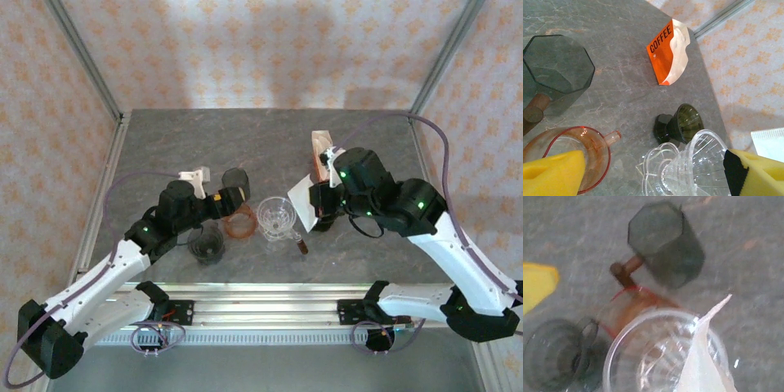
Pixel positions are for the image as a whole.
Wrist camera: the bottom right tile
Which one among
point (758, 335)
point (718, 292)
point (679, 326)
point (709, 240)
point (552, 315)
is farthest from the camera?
point (552, 315)

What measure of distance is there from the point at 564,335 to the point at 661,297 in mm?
155

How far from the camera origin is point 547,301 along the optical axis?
57.4 centimetres

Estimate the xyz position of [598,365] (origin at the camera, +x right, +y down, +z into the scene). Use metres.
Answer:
(-0.085, 0.112, 0.484)

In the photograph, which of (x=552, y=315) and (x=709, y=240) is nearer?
(x=709, y=240)

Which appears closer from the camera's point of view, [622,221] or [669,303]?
[669,303]

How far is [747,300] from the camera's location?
1.422ft

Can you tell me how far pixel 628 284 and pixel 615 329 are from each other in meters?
0.087

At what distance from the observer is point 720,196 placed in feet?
1.698

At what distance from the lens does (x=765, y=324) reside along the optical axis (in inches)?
16.21

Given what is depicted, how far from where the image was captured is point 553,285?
0.247 metres

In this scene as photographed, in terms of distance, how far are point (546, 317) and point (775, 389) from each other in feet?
1.306

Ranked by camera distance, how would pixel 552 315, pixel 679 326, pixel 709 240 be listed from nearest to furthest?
pixel 679 326, pixel 709 240, pixel 552 315

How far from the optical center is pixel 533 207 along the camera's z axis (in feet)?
2.246

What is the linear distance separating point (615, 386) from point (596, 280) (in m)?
0.305

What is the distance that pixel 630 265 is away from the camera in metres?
0.432

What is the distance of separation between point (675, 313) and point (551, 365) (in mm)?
279

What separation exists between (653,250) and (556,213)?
32.8cm

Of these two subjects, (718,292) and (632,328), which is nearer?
(632,328)

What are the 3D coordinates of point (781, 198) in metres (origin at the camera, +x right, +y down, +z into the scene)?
(0.193, -0.144, 0.475)

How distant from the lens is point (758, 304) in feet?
1.394

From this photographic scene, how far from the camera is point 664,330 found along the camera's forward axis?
27.7 cm

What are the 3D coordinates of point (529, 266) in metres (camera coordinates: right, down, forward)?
(-0.090, -0.019, 0.235)
